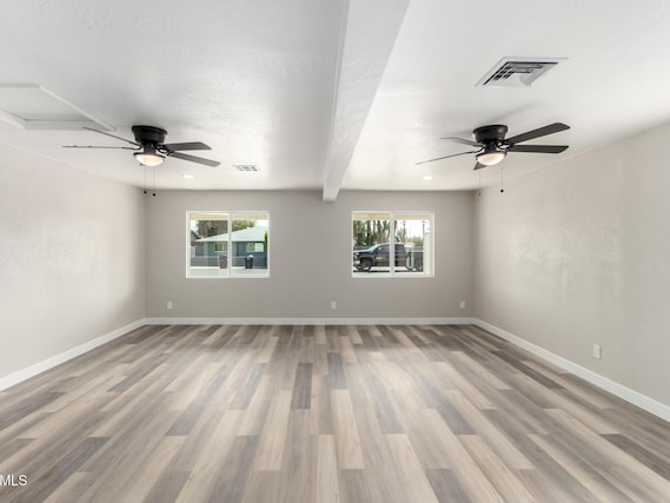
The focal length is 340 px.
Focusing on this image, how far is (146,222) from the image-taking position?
6.20 metres

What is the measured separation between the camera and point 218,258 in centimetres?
641

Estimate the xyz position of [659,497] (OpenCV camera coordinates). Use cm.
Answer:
(183, 139, 202)

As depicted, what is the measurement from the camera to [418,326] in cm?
630

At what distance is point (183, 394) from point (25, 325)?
2.03 m

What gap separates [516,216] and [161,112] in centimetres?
487

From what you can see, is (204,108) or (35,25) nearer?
(35,25)

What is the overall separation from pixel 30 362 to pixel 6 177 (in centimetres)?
202

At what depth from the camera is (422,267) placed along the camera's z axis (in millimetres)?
6675

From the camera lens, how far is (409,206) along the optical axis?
21.5ft

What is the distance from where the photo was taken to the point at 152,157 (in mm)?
2979

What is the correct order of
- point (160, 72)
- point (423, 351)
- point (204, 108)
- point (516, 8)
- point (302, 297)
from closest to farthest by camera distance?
1. point (516, 8)
2. point (160, 72)
3. point (204, 108)
4. point (423, 351)
5. point (302, 297)

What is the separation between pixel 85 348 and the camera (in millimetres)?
4569

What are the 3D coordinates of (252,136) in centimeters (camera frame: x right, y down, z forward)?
(-78, -109, 320)

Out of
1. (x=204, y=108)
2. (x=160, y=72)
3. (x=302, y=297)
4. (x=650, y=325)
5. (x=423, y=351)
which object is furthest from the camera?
(x=302, y=297)

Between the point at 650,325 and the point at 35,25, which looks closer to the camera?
the point at 35,25

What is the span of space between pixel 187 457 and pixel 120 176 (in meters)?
4.28

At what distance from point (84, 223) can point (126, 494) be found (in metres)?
3.97

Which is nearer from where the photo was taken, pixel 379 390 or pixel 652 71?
pixel 652 71

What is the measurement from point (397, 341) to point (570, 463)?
308 cm

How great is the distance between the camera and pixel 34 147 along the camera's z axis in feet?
11.4

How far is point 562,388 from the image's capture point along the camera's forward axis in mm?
3597

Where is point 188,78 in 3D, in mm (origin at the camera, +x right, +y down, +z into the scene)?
(-920, -1087, 2110)
